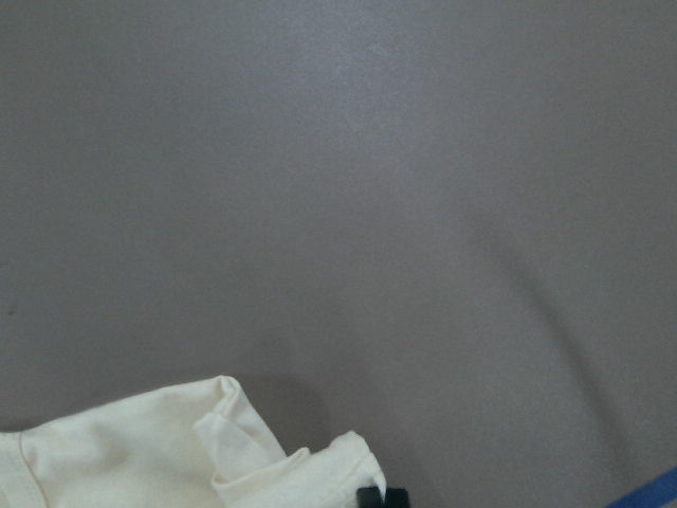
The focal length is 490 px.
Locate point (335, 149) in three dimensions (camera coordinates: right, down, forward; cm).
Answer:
(-0.2, -4.3, 20.5)

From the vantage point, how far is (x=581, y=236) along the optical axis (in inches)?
7.68

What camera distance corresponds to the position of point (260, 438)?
184 mm

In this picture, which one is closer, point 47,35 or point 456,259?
point 456,259

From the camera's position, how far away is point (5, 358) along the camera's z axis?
0.676ft

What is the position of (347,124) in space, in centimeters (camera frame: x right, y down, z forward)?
(0.3, -5.4, 20.5)

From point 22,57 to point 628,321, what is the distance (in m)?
0.281

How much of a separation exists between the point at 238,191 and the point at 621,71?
0.540ft

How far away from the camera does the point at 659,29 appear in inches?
7.84

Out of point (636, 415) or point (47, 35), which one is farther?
point (47, 35)

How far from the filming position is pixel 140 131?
0.211m

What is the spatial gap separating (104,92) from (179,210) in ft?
0.207

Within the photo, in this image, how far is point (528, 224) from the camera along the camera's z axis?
0.646 ft

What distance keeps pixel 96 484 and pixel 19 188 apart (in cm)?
12.9

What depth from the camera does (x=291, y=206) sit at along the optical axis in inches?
8.02

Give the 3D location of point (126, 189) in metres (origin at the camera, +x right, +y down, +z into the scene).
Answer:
(-0.091, -0.027, 0.209)

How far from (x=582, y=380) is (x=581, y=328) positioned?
0.066 feet

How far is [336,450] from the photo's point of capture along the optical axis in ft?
0.553

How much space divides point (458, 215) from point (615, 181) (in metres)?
0.063

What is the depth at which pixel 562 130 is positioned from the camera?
0.652 ft
